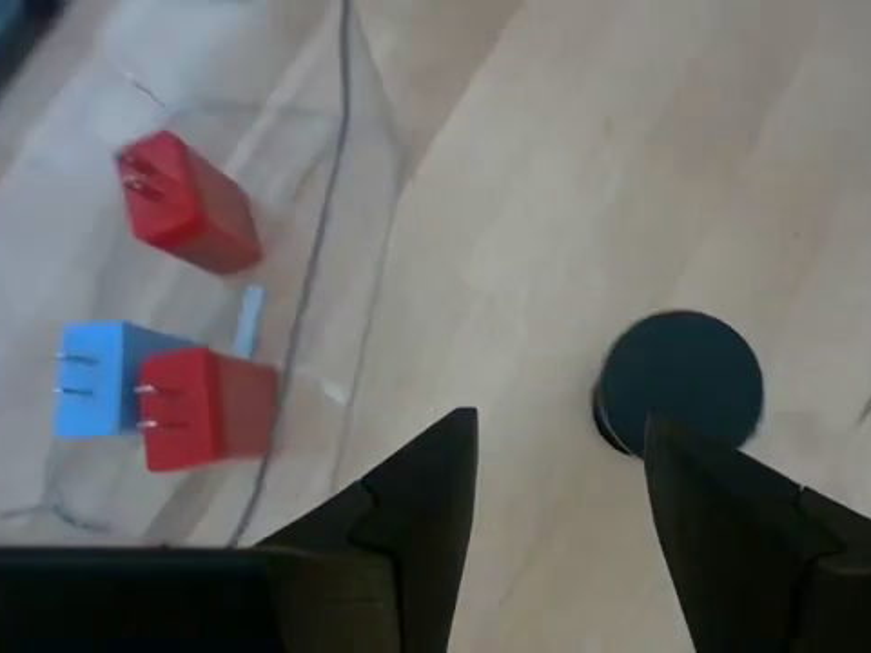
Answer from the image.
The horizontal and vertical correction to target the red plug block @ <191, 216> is 13.9 centimetres to the left and 1.8 centimetres up.
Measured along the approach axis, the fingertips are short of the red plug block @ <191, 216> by 14.5 centimetres.
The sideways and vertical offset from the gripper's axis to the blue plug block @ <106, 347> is 16.9 centimetres to the left and 2.9 centimetres down.
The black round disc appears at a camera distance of 16.9 centimetres.
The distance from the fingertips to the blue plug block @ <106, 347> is 20.8 centimetres.
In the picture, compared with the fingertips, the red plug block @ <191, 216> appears higher.
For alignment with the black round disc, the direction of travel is right.
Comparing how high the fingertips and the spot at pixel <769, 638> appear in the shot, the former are higher.
